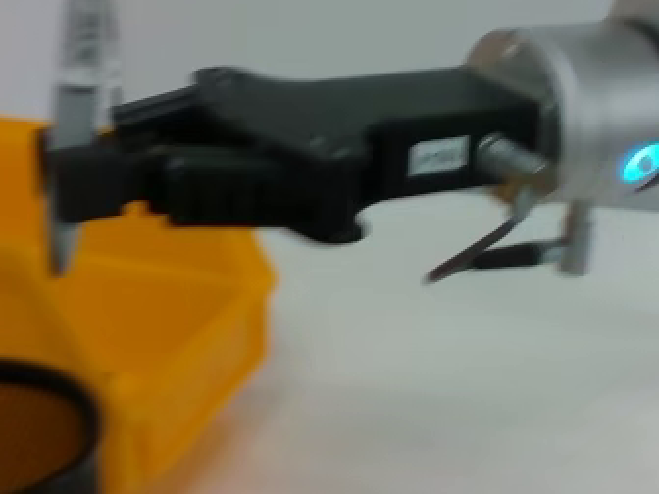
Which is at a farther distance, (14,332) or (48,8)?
(48,8)

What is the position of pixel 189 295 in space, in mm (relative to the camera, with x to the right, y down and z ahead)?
(-64, 22, 543)

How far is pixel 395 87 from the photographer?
35.1cm

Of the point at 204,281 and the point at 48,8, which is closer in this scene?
the point at 204,281

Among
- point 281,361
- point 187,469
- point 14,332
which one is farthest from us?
point 281,361

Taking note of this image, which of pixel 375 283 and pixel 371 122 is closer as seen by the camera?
pixel 371 122

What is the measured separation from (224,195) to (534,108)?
94 mm

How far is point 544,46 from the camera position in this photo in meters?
0.351

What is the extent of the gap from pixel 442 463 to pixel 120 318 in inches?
6.56

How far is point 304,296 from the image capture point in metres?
0.661

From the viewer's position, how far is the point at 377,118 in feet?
1.096

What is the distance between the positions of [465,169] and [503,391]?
236 millimetres

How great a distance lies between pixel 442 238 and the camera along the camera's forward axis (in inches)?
29.51

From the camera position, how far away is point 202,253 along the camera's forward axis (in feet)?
1.756

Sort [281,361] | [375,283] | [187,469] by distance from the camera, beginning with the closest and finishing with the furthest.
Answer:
[187,469] → [281,361] → [375,283]

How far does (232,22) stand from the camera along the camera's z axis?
0.853m

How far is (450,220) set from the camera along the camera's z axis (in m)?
0.777

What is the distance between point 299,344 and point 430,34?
12.19 inches

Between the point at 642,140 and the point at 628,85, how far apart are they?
0.016 metres

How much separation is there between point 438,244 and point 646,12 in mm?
384

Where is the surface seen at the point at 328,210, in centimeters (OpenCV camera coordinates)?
(0.0, -1.0, 32.6)

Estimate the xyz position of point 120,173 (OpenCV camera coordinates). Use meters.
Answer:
(-0.058, -0.020, 0.328)

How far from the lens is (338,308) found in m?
0.646
